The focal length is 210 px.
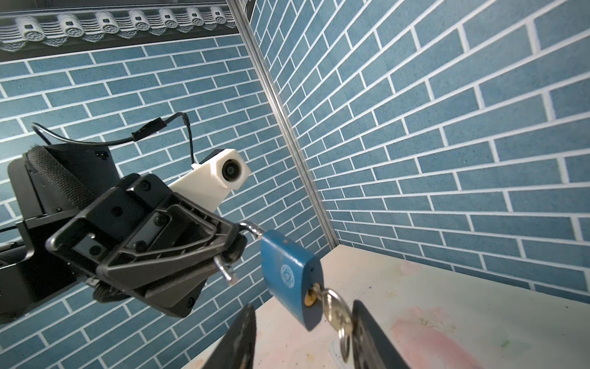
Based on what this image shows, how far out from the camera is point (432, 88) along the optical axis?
360 mm

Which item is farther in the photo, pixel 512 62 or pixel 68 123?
pixel 68 123

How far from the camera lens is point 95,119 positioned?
55.2cm

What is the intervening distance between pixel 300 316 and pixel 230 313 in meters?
0.701

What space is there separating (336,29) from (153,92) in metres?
0.540

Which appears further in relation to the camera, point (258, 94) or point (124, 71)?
point (258, 94)

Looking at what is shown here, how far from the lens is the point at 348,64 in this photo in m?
0.478

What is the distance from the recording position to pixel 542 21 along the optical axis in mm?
243

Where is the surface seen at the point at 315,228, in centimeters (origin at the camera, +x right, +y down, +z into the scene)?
(6.4, 13.4, 83.9)

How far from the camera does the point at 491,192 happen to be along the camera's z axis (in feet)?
1.154

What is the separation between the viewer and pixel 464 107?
33.4cm

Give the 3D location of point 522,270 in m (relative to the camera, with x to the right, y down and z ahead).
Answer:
(0.387, 0.125, 0.361)

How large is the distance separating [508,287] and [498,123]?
10.80 inches

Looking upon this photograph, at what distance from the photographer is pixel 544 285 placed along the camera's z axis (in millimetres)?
343

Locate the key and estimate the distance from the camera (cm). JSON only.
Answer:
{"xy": [330, 303], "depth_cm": 8.8}

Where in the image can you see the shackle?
[252, 228]

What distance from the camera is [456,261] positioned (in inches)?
17.97

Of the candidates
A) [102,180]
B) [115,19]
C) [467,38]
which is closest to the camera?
[102,180]

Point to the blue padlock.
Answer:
(287, 271)

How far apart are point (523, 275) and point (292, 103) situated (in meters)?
0.695
